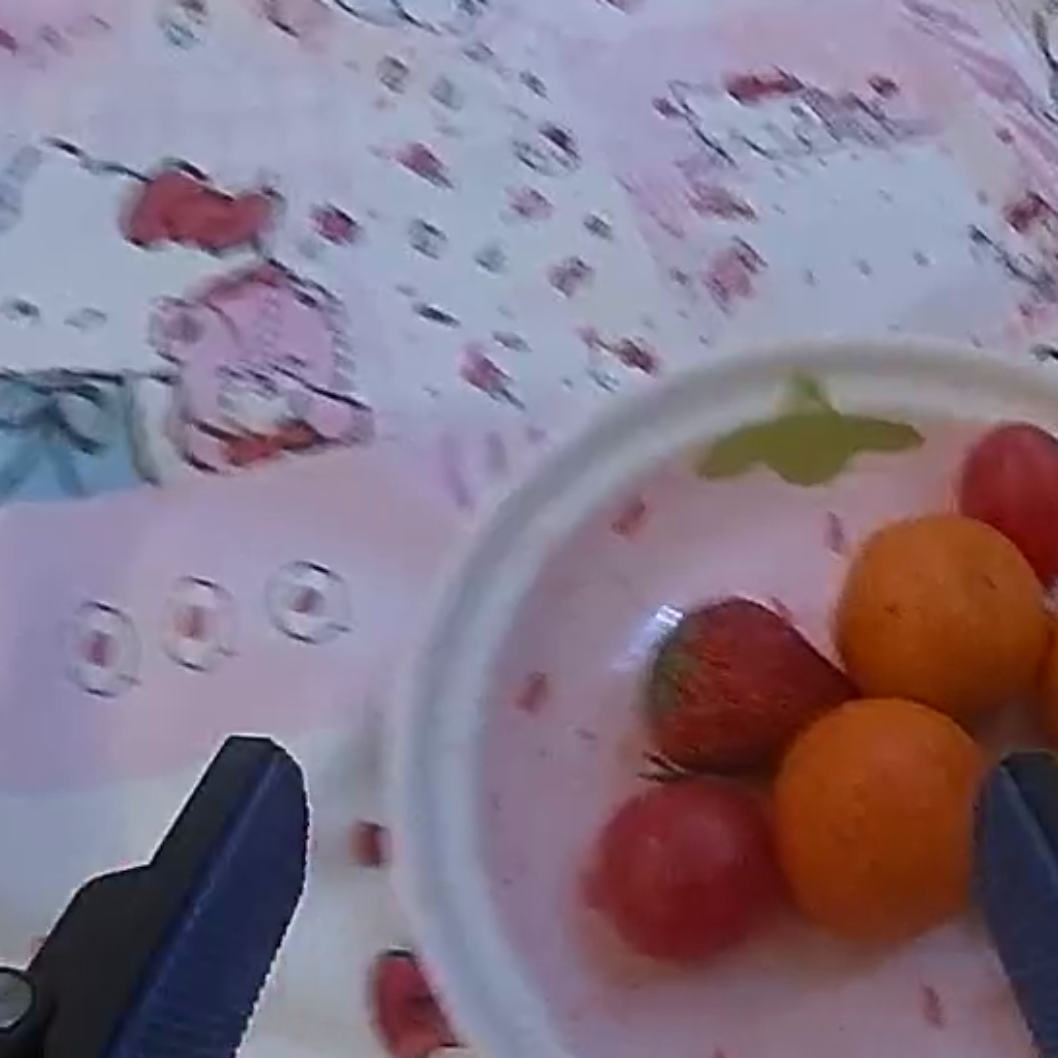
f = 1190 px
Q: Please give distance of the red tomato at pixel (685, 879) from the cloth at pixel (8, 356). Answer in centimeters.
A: Approximately 19.3 cm.
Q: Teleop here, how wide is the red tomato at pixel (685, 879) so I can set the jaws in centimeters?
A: I'd estimate 3.4 cm.
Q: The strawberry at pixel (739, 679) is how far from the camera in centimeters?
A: Maybe 21.2 cm.
